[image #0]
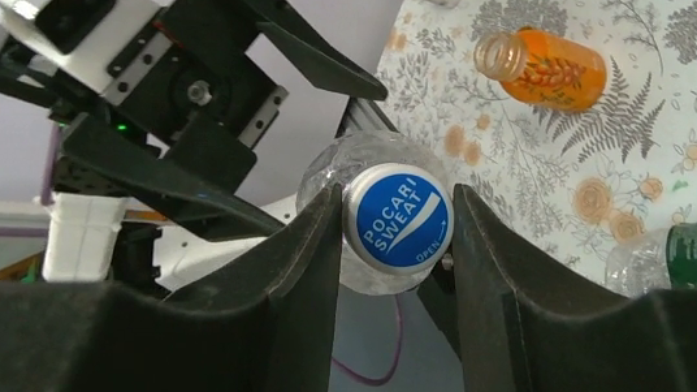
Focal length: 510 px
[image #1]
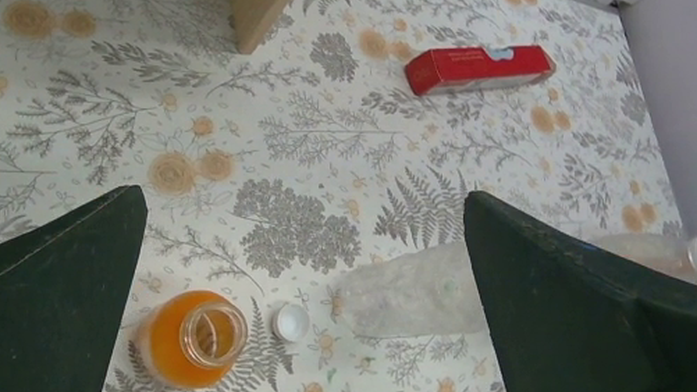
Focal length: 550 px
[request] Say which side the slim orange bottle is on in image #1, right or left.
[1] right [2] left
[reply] 2
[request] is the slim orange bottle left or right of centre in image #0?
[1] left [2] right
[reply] 2
